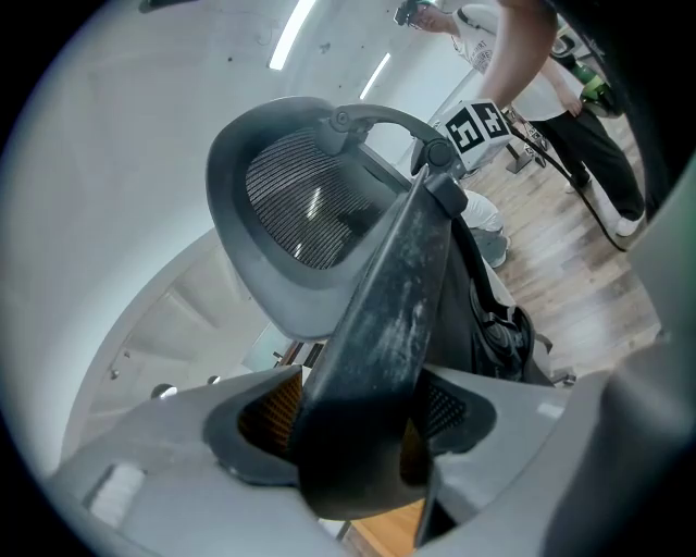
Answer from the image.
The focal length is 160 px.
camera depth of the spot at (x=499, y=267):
50.9 inches.
